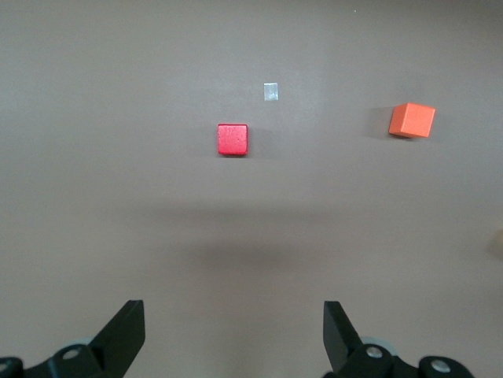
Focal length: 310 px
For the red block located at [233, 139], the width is 0.050 m.
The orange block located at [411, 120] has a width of 0.067 m.
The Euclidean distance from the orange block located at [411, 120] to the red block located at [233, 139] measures 0.294 m.
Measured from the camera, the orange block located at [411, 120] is 0.496 m away.
